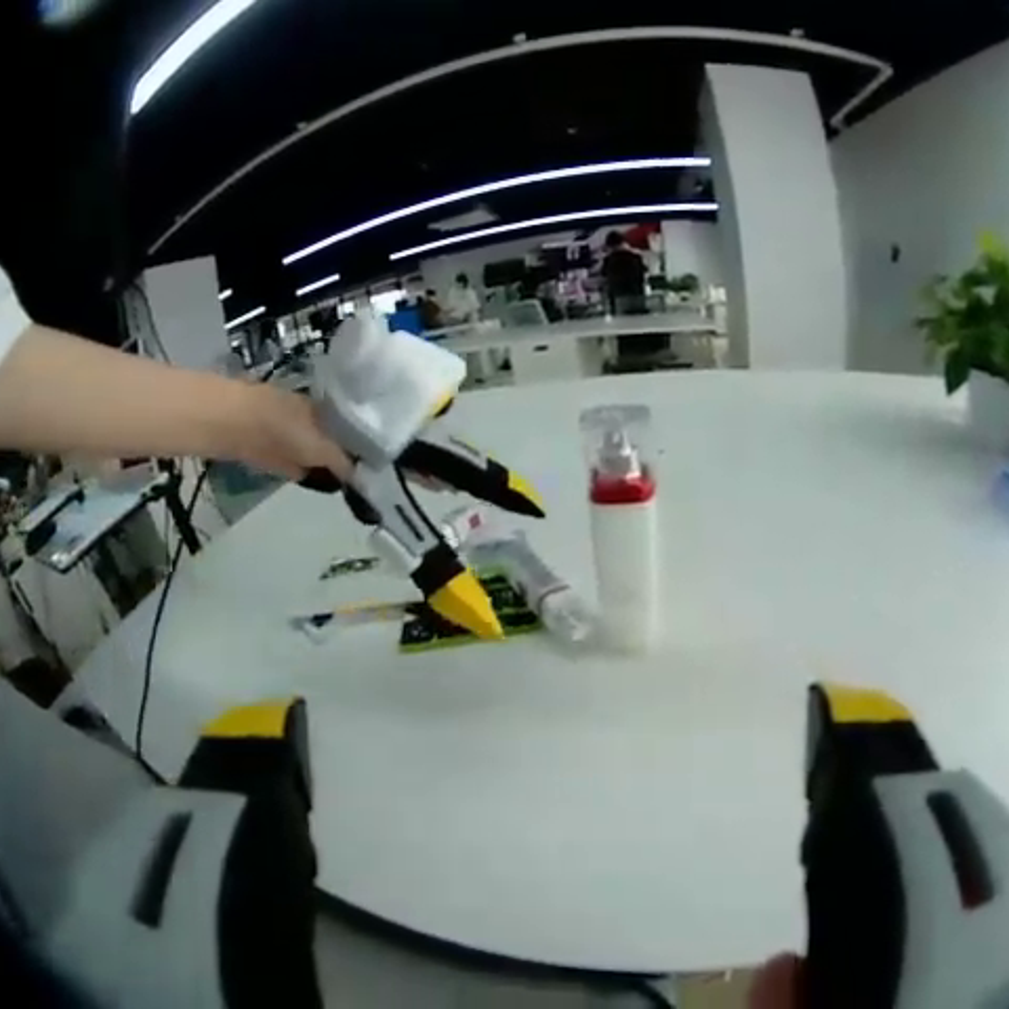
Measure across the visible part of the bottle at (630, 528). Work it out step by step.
Real span ≈ 3.8 cm
Edge pixels: (590, 532), (655, 526)
Span in pixels = √((655 − 590)² + (532 − 526)²) = 65 px
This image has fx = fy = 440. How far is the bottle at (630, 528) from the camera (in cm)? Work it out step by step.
Distance from the camera = focal length × real span ÷ span in pixels = 440 × 3.8 ÷ 65 = 25.7 cm
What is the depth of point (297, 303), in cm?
487.5
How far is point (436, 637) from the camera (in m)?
0.334
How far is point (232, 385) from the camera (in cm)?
20.9
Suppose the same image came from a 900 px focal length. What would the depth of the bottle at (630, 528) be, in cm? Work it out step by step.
Distance from the camera = focal length × real span ÷ span in pixels = 900 × 3.8 ÷ 65 = 52.6 cm
